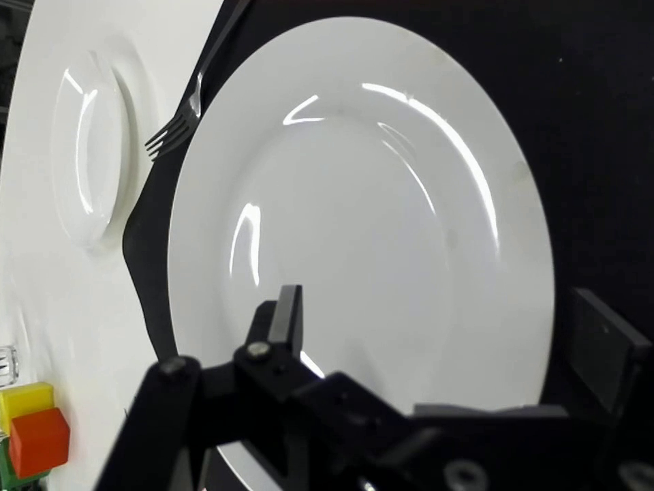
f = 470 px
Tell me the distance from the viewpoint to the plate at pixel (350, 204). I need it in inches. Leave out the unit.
9.0
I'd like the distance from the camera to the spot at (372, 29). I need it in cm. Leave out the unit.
20.1
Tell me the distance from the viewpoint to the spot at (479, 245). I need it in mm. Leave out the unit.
174
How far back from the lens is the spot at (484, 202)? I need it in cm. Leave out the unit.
16.9
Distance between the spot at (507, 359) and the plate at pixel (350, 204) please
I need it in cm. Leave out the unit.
10.2
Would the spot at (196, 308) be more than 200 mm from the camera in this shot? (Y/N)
Y.
